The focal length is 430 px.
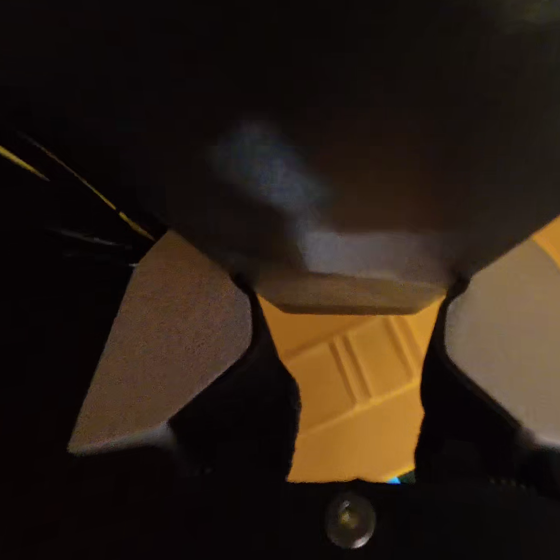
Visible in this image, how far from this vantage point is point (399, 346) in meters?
0.14

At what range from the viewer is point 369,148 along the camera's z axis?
48 millimetres

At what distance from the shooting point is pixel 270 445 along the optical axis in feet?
0.31

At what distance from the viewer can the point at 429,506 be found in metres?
0.05

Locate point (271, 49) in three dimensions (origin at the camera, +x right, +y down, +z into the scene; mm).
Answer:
(0, -22, 38)

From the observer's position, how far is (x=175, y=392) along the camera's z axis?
7.3cm

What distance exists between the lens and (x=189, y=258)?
0.327 ft

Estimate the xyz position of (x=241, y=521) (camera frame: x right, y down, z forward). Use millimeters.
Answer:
(-3, 27, 54)

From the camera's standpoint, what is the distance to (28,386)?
77 mm

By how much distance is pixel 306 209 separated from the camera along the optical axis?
0.06 m

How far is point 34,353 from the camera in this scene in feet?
0.33
